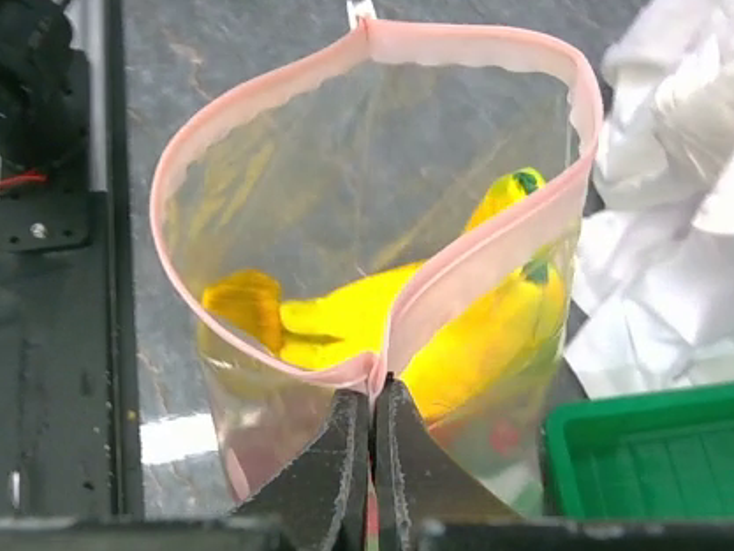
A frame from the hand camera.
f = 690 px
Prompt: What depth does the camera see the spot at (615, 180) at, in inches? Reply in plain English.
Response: The camera is separated from the spot at (615, 180) by 19.9 inches.

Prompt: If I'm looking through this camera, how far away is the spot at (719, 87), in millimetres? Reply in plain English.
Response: Measured from the camera, the spot at (719, 87) is 322 millimetres away.

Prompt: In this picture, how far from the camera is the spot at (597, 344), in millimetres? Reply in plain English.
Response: The spot at (597, 344) lies at roughly 504 millimetres from the camera.

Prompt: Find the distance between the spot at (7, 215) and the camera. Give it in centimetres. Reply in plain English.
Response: The estimated depth of the spot at (7, 215) from the camera is 54.0 centimetres.

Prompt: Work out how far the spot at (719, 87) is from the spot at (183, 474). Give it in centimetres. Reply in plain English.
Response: The straight-line distance between the spot at (719, 87) and the spot at (183, 474) is 39.5 centimetres.

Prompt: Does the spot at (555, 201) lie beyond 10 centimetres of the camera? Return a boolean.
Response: true

